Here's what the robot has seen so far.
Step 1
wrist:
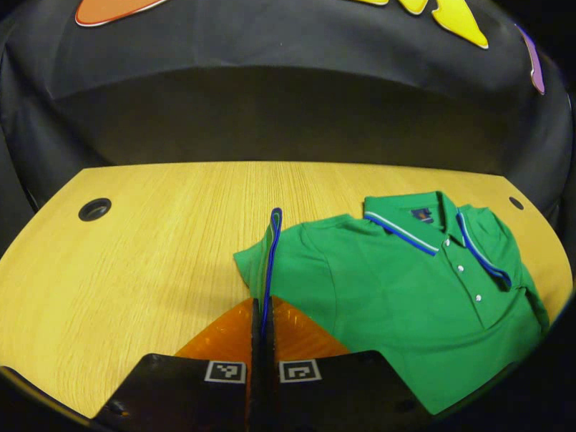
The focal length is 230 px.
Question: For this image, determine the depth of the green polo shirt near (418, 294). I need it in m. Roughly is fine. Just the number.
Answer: 0.18

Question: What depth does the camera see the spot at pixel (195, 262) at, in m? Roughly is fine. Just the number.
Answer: 0.20

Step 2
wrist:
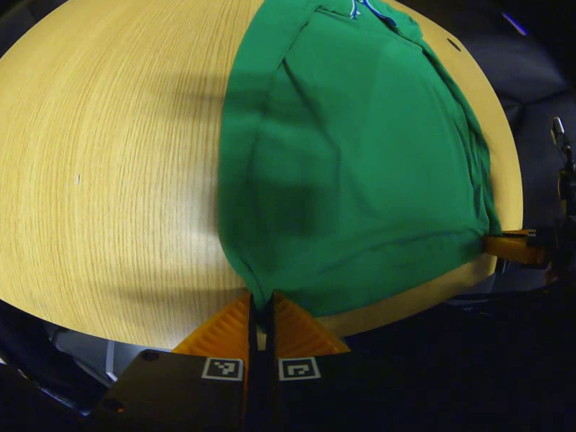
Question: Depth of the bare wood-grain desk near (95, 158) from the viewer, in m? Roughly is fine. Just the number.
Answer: 0.11

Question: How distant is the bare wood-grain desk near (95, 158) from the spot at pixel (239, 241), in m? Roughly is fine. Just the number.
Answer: 0.13

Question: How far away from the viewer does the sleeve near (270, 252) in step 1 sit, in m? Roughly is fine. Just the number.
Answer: 0.21

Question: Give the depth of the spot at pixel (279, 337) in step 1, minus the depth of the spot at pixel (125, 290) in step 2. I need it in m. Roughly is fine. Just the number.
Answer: -0.03

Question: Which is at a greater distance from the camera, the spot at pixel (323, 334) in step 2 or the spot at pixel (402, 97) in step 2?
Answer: spot at pixel (402, 97) in step 2

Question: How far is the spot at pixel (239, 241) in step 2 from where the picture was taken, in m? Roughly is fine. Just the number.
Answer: 0.15

